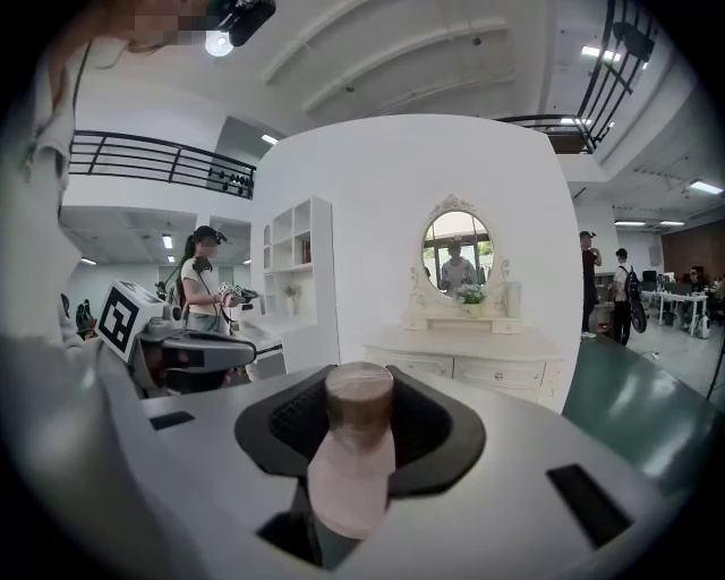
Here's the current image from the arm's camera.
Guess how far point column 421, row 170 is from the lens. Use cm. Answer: 25.9 centimeters
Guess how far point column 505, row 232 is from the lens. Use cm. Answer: 20.9 centimeters
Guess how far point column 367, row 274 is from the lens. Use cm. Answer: 32.3 centimeters
